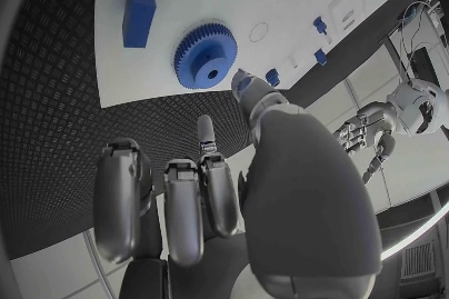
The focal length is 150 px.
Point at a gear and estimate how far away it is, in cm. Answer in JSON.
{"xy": [205, 58], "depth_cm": 11.1}
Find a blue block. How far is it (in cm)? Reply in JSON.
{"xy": [139, 13], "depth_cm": 4.8}
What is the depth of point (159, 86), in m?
0.130
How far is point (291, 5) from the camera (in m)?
0.127
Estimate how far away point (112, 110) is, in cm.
11.4
